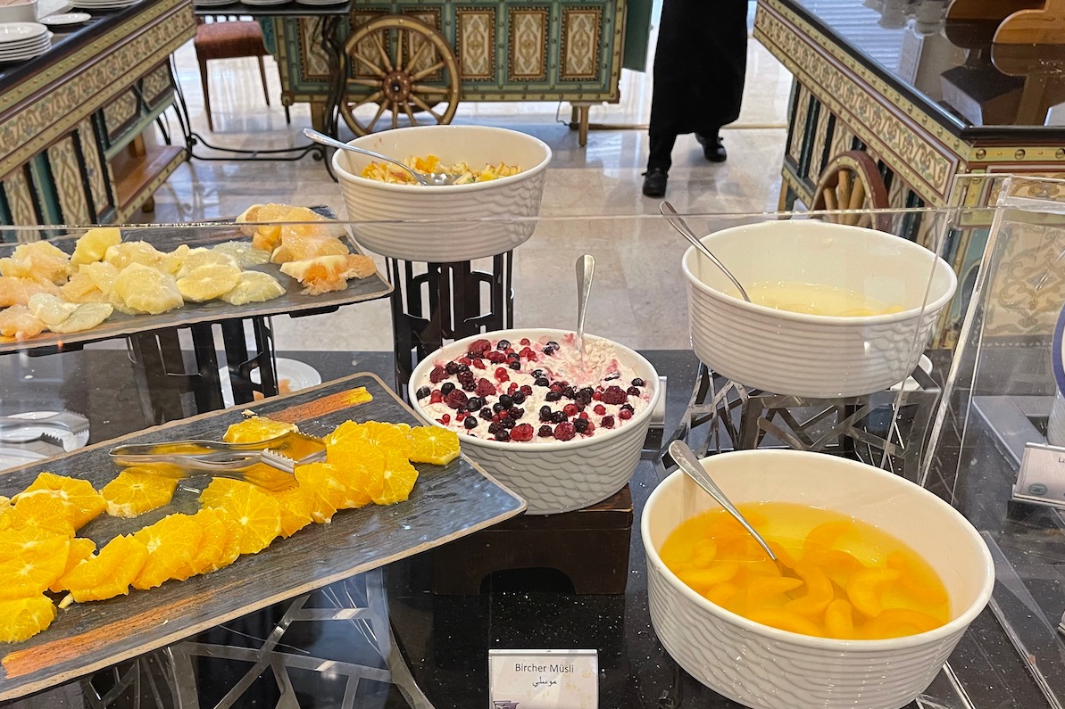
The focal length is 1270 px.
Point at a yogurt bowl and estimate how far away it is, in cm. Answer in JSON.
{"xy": [553, 457], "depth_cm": 124.4}
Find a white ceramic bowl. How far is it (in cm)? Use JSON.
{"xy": [802, 655], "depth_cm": 99.6}
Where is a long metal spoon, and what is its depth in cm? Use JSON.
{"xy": [381, 157], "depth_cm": 162.2}
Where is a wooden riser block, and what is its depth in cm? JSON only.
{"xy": [545, 548], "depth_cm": 136.4}
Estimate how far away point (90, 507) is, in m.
1.147
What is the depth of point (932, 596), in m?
1.122
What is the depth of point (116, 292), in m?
1.420
